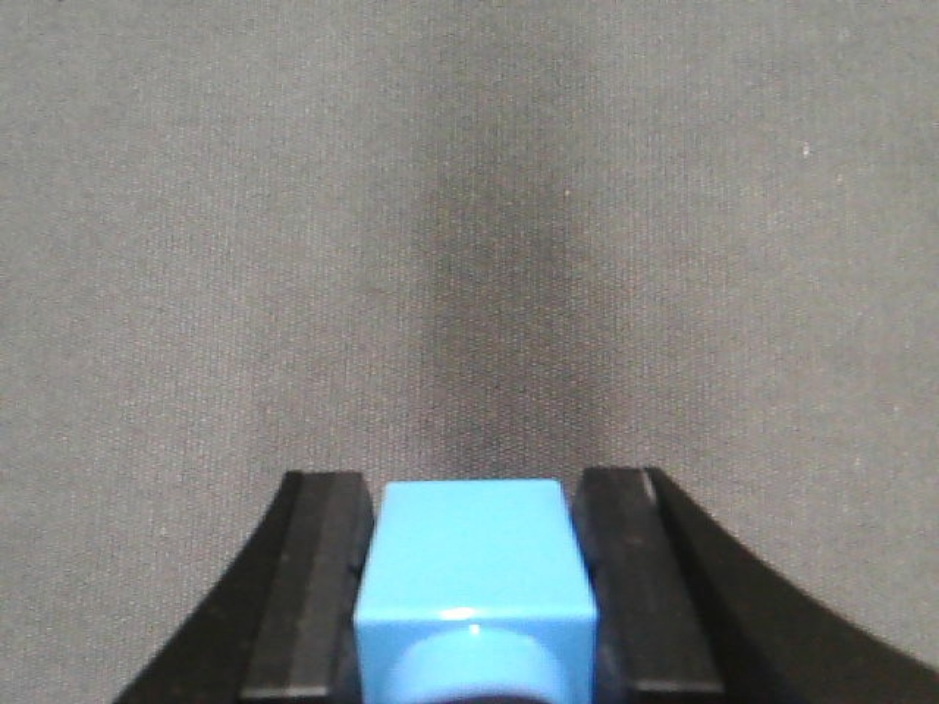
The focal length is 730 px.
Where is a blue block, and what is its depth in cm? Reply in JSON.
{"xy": [474, 572], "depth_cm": 8.7}
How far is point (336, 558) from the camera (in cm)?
8.9
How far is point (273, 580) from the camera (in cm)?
8.5
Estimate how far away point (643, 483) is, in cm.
10.1
